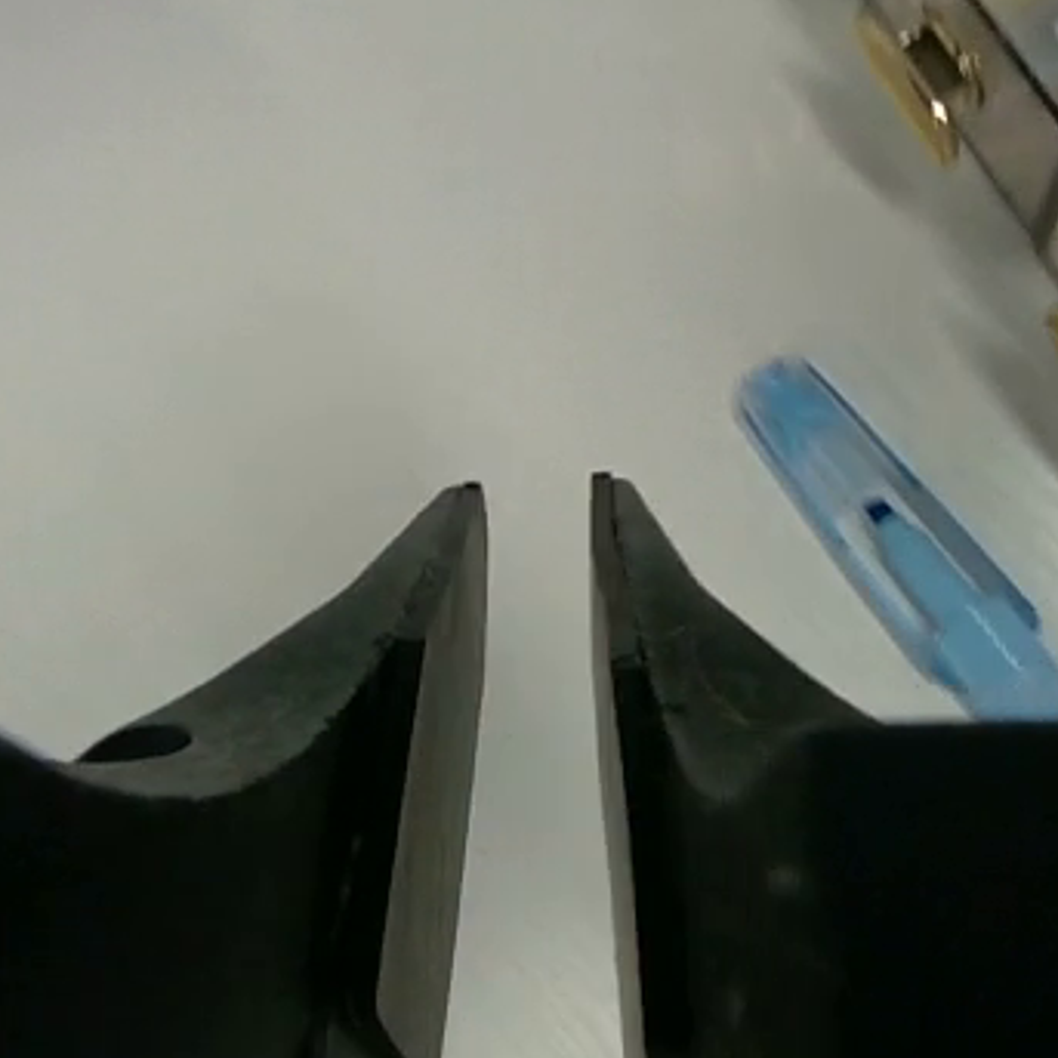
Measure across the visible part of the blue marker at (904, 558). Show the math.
Physical size ≈ 2.8 cm
Edges: (862, 596), (952, 516)
Size in the image = sqrt((952 - 862)^2 + (596 - 516)^2) = 120 px
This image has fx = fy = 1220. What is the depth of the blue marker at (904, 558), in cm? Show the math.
Distance = focal length * physical size / size in the image = 1220 * 2.8 / 120 = 28.5 cm
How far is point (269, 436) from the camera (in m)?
0.328
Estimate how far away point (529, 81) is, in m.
0.329
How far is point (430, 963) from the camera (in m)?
0.095
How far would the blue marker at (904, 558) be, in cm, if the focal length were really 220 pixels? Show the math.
Distance = focal length * physical size / size in the image = 220 * 2.8 / 120 = 5.1 cm
